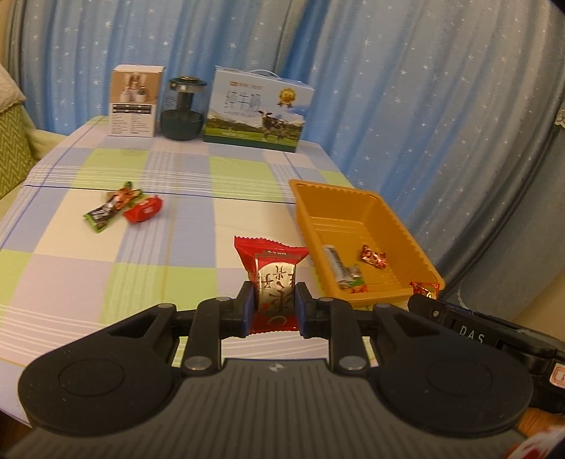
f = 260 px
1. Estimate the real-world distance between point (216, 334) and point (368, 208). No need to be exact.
53cm
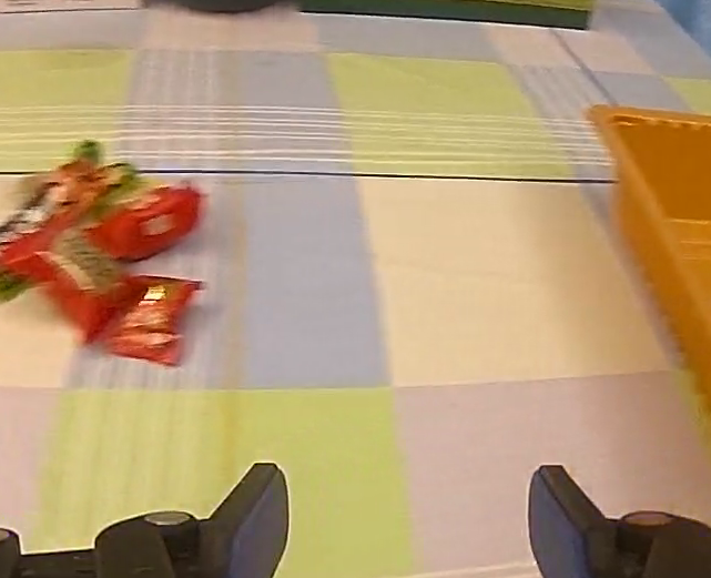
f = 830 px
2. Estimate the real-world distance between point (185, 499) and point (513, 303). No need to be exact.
20cm
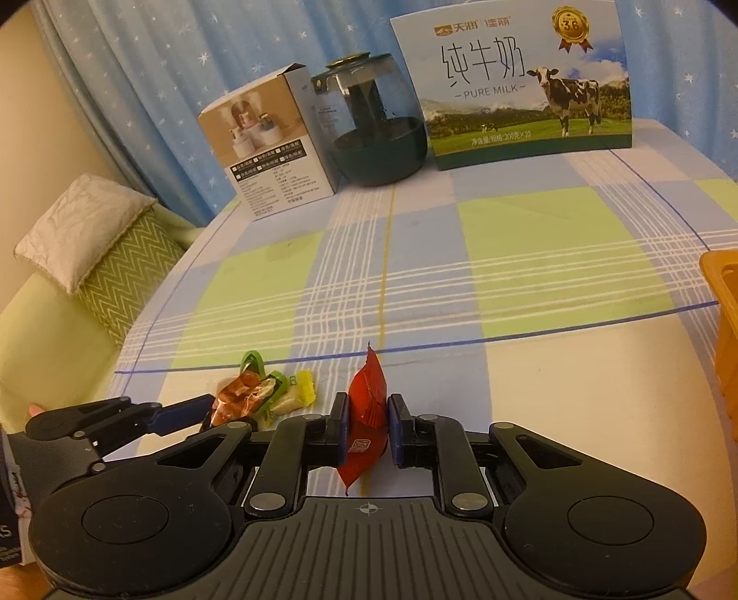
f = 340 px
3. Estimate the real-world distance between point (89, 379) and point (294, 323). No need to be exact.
114cm
